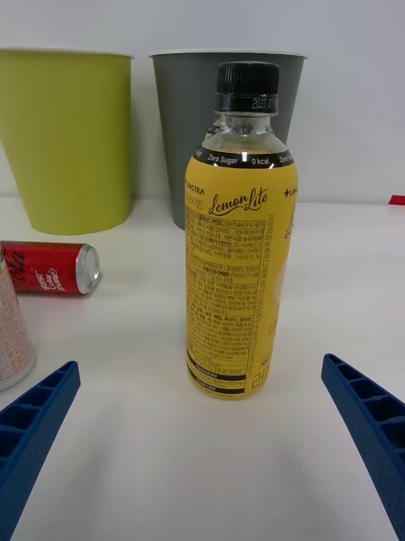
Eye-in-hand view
Input: will need to grip the yellow-label plastic bottle at 240,254, how wide is it
Output: 6 centimetres or so.
Input: closer one? the red can at 46,269 / the light green bin at 68,139
Output: The red can is nearer the lens.
